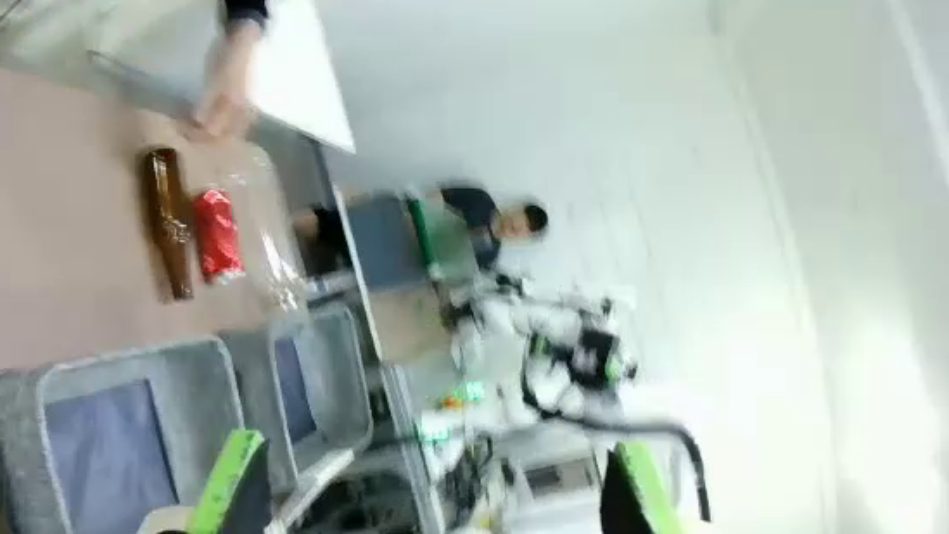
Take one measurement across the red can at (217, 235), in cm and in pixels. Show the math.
True span ~ 13.0 cm
Endpoints: (211, 188), (223, 281)
Span in the image = sqrt((223 - 211)**2 + (281 - 188)**2) = 94 px
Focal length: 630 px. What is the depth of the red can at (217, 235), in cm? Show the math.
Distance from the camera = focal length * true span / span in the image = 630 * 13.0 / 94 = 87.1 cm
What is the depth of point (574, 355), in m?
0.846
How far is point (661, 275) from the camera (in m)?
3.458
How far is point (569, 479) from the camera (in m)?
2.757
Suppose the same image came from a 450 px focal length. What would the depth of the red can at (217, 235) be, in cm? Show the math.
Distance from the camera = focal length * true span / span in the image = 450 * 13.0 / 94 = 62.2 cm
